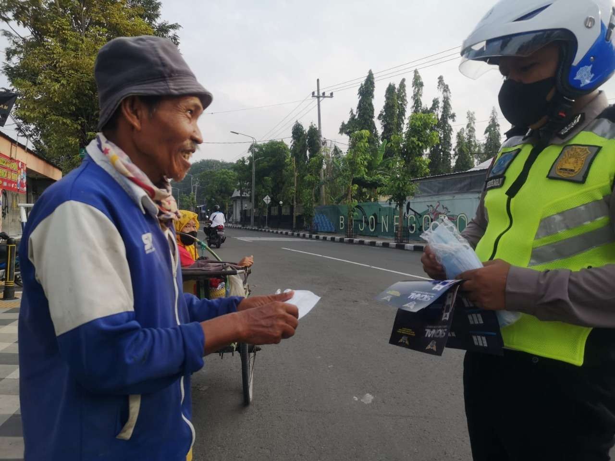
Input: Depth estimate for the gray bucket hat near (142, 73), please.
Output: 1.17 metres.
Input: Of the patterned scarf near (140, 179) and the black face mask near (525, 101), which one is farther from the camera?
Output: The black face mask.
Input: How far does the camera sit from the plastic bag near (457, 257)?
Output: 1.30 metres.
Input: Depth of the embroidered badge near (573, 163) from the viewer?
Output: 1.24 metres.
